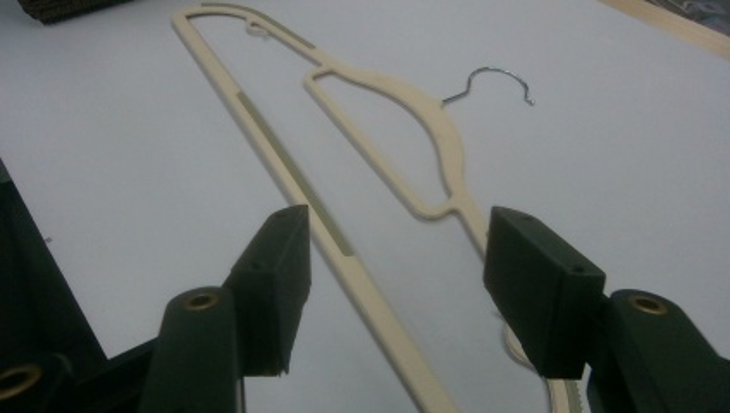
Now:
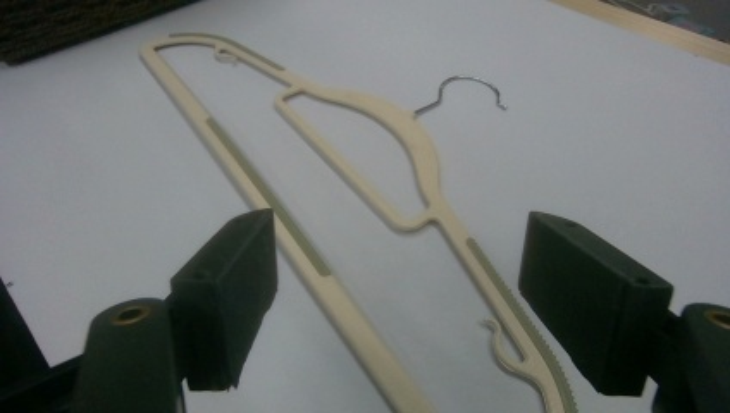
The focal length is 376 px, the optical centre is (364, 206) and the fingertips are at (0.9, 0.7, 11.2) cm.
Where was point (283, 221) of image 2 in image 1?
[312, 205]
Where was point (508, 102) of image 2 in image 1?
[536, 97]
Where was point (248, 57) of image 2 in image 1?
[280, 33]
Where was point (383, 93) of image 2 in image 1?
[412, 79]
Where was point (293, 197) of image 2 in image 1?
[320, 176]
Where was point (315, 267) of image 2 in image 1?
[339, 247]
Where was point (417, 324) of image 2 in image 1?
[434, 309]
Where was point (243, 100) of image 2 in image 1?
[273, 76]
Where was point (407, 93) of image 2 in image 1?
[434, 80]
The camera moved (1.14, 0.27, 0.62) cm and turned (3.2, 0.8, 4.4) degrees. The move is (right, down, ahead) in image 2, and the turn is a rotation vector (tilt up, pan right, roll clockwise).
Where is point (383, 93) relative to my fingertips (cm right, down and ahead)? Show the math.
In image 1: (412, 79)
Lens distortion: small
With the camera's turn undone = (412, 79) rotated by (-3.2, -0.8, -4.4) degrees = (397, 99)
Parallax in x = 397 - 383 = 14 px
Pixels from centre = 397 - 364 = 33 px
Depth = (focal length * move right - pixels from centre * move ahead) / parallax = (376 * 1.14 - 33 * 0.62) / 14 = (428.64 - 20.46) / 14 = 408.18 / 14 = 29.2 cm
Right of the camera = (x - centre x) * depth / focal length = (383 - 364) * 29.2 / 376 = 1.5 cm
Down from the camera = (y - centre y) * depth / focal length = (93 - 206) * 29.2 / 376 = -8.8 cm
Offset = (right, down, depth) - fingertips = (1.5, -8.8, 29.2) - (0.9, 0.7, 11.2) = (0.6, -9.5, 18.0) cm
Would the fingertips close on that exact spot? no
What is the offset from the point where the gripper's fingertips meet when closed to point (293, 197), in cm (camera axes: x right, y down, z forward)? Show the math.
In image 1: (320, 176)
Lens distortion: small
With the camera's turn undone = (320, 176) rotated by (-3.2, -0.8, -4.4) degrees = (313, 201)
Parallax in x = 313 - 293 = 20 px
Pixels from centre = 313 - 364 = -51 px
Depth = (focal length * move right - pixels from centre * move ahead) / parallax = (376 * 1.14 - (-51) * 0.62) / 20 = (428.64 - (-31.62)) / 20 = 460.26 / 20 = 23.0 cm
Right of the camera = (x - centre x) * depth / focal length = (293 - 364) * 23.0 / 376 = -4.3 cm
Down from the camera = (y - centre y) * depth / focal length = (197 - 206) * 23.0 / 376 = -0.6 cm
Offset = (right, down, depth) - fingertips = (-4.3, -0.6, 23.0) - (0.9, 0.7, 11.2) = (-5.2, -1.3, 11.8) cm
Would the fingertips close on that exact spot? no
